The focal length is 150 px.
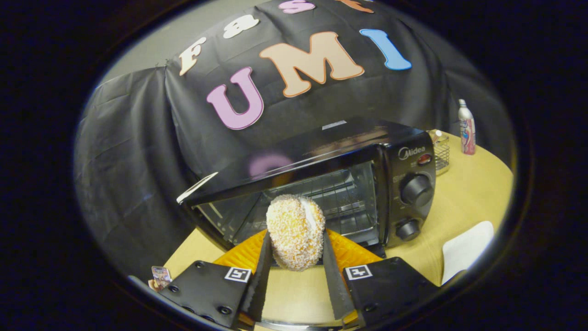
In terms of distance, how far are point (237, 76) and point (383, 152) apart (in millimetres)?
705

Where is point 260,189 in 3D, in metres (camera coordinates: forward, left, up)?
(0.143, 0.037, -0.020)

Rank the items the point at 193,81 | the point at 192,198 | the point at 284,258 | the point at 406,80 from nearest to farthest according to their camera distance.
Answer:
the point at 284,258
the point at 192,198
the point at 406,80
the point at 193,81

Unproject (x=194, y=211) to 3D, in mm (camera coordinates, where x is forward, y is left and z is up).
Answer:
(180, 155, -69)

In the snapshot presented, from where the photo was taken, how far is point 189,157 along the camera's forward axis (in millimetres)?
733

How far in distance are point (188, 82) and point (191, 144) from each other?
0.45m

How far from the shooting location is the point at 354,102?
19.86 inches

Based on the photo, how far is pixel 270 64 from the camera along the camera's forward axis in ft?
1.50

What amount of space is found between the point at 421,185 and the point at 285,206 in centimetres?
13.0

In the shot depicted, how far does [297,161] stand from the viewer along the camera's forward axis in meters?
0.15

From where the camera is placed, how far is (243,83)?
0.52 m

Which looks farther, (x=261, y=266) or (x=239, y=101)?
(x=239, y=101)

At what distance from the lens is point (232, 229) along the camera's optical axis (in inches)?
9.15

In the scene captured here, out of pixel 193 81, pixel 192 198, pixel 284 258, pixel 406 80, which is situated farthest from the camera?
pixel 193 81

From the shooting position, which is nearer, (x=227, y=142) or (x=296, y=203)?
(x=296, y=203)

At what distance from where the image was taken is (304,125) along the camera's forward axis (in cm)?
58.5

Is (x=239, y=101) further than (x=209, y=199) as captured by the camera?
Yes

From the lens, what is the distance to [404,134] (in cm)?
10.8

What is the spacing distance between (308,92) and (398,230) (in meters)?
0.58

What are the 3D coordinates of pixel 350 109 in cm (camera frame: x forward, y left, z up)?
(52.0, -20.9, 28.2)

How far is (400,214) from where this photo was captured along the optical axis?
132 millimetres

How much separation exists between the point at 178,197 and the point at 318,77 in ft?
2.46

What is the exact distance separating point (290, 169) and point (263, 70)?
60.8cm
